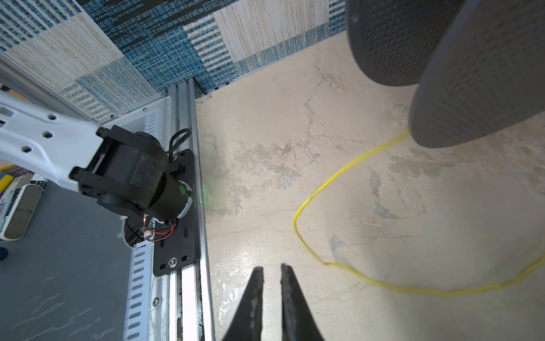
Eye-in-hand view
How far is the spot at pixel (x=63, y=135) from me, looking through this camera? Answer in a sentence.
The spot at pixel (x=63, y=135) is at a depth of 19.0 centimeters.

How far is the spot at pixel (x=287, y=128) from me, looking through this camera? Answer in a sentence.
The spot at pixel (x=287, y=128) is at a depth of 35.5 centimeters.

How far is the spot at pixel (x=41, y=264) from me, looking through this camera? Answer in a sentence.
The spot at pixel (x=41, y=264) is at a depth of 35.3 centimeters.

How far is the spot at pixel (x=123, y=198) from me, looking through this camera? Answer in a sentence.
The spot at pixel (x=123, y=198) is at a depth of 21.0 centimeters.

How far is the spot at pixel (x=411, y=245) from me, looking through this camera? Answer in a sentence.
The spot at pixel (x=411, y=245) is at a depth of 23.2 centimeters.

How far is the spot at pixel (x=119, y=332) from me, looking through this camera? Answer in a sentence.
The spot at pixel (x=119, y=332) is at a depth of 26.9 centimeters.

